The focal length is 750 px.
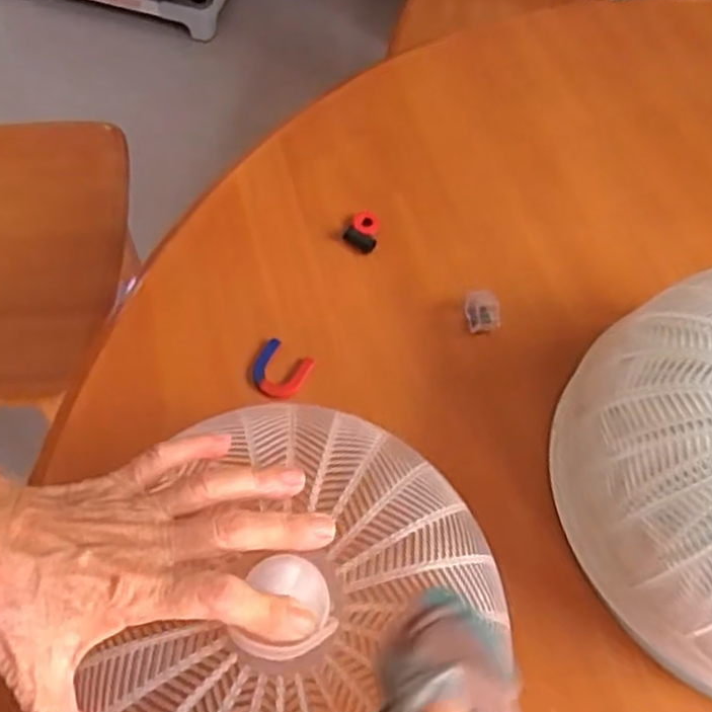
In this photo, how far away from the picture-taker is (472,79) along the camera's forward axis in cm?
66.7

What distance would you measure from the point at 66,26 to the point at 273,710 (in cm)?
187.8

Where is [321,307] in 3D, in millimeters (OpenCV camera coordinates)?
(-26, -39, 556)

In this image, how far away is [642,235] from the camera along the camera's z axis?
624mm

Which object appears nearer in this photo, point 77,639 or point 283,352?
point 77,639

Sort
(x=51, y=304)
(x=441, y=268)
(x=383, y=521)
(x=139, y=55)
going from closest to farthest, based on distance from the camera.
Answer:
(x=383, y=521)
(x=441, y=268)
(x=51, y=304)
(x=139, y=55)

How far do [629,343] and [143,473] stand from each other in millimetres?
290

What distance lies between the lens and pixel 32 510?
33.3 cm

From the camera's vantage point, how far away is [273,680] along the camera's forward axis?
353 mm

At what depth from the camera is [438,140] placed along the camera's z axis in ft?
2.105

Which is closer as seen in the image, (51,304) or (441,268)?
(441,268)

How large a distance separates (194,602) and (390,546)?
0.099 m

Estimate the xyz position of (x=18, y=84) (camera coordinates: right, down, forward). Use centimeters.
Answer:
(-92.5, -74.5, 191.5)

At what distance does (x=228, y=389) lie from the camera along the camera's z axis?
0.526 metres

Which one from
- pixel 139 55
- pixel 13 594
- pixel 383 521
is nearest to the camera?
pixel 13 594

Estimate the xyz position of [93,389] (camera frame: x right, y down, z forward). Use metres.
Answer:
(-0.180, 0.020, 0.514)

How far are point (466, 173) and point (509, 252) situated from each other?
0.084m

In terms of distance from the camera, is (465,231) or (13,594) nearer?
(13,594)

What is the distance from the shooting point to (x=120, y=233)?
0.938 metres

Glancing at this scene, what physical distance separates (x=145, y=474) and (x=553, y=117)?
0.481 meters

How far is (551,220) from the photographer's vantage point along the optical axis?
2.026ft

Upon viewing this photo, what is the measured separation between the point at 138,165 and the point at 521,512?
1717mm

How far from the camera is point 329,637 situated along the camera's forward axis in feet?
1.189
